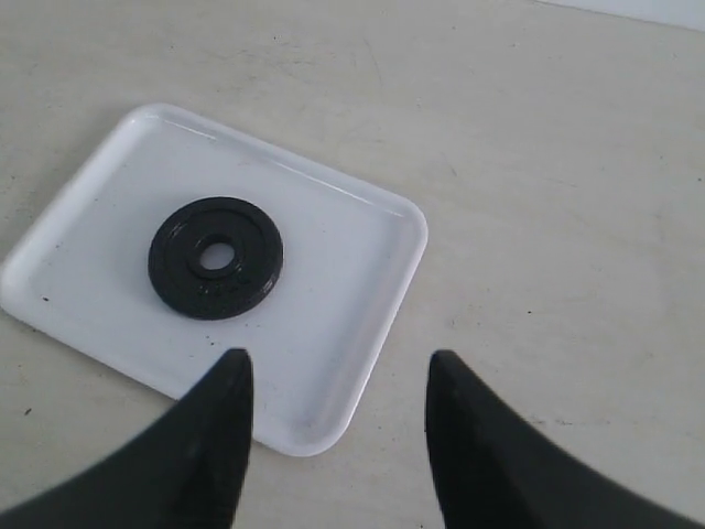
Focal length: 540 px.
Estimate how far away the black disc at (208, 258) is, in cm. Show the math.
True span ≈ 9.0 cm
Edge pixels: (149, 258), (282, 258)
Span in pixels = 282 - 149 = 133 px
Depth = focal length × true span / span in pixels = 540 × 9.0 / 133 = 36.5 cm
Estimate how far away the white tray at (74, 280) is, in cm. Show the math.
True span ≈ 25.7 cm
Edge pixels: (54, 200), (382, 342)
Span in pixels = √((382 - 54)² + (342 - 200)²) = 357 px
Depth = focal length × true span / span in pixels = 540 × 25.7 / 357 = 38.9 cm
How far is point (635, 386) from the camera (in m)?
0.35
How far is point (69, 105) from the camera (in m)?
0.45
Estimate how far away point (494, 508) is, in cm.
7.3
